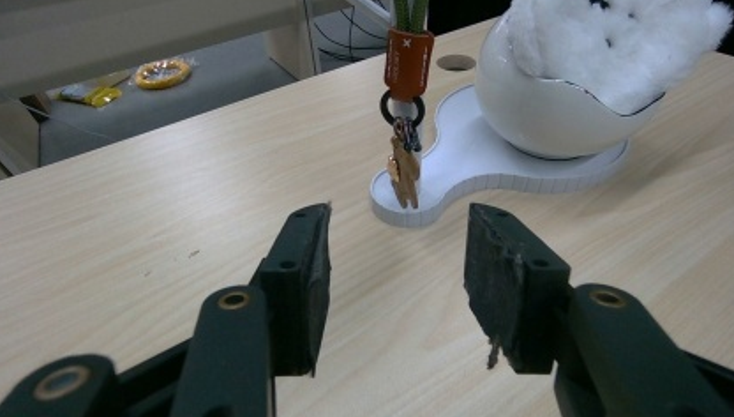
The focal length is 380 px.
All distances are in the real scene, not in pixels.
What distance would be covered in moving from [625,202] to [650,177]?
0.04 meters

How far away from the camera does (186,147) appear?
38.1 cm

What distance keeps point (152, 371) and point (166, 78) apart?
2269mm

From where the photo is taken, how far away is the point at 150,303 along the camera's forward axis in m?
0.25

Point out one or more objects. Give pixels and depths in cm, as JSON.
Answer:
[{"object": "fluffy white plush toy", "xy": [613, 39], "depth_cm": 26.0}, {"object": "small keychain", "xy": [403, 161], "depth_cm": 25.0}, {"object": "orange tag", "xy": [410, 64], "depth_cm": 20.9}, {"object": "yellow tape roll", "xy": [161, 75], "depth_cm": 199.9}, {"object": "white bowl", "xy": [551, 108], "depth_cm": 25.4}]

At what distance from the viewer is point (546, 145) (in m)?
0.28

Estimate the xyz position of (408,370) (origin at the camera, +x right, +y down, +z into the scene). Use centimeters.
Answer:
(2.3, 8.8, 20.9)

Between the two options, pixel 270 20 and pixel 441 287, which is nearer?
pixel 441 287

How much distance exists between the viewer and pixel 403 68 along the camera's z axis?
0.21 m

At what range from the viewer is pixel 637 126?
0.870 feet

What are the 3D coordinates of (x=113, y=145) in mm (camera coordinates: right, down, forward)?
(-261, -65, 392)

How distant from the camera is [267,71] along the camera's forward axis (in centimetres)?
203.7

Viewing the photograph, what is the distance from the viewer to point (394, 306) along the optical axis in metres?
0.24

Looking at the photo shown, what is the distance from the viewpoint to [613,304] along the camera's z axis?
2.57 inches

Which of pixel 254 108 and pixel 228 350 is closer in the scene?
pixel 228 350

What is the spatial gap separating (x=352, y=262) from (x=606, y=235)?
18.0cm

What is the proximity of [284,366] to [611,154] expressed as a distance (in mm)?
328

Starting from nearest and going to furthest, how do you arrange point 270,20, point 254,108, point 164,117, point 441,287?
point 441,287 → point 254,108 → point 270,20 → point 164,117
